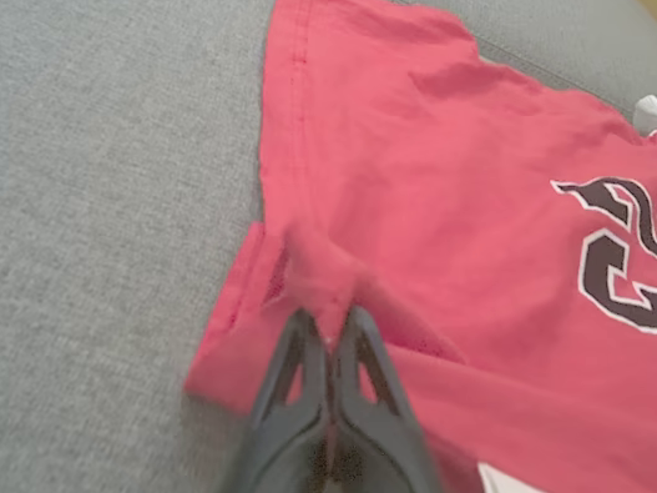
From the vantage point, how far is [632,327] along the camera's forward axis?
0.23 metres

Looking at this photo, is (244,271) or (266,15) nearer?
(244,271)

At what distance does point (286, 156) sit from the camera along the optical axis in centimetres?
21.2

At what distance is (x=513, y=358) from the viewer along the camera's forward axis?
0.19m

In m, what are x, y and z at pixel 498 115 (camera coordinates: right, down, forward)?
(0.084, -0.065, 0.307)

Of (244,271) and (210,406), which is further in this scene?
(244,271)

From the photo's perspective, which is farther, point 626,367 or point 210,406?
point 626,367

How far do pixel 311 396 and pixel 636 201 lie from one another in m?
0.26

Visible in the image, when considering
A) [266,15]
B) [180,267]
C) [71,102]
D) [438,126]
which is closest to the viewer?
[180,267]

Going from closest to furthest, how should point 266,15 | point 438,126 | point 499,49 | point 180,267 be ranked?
point 180,267 → point 438,126 → point 266,15 → point 499,49

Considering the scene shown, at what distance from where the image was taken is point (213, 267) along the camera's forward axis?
0.18 meters

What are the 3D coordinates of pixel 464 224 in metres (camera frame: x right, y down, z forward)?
(0.051, -0.008, 0.231)

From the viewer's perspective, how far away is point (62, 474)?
0.414 ft

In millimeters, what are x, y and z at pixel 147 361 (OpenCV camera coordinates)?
(-45, 28, 149)

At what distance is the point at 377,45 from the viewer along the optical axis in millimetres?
304

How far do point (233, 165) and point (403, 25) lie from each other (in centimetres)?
15.4

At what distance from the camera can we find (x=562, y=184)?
0.28m

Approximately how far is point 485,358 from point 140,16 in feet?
0.63

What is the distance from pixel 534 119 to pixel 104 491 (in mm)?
270

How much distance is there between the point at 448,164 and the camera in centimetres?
25.4

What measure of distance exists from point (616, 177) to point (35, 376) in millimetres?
269

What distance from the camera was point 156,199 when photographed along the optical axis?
18.5cm
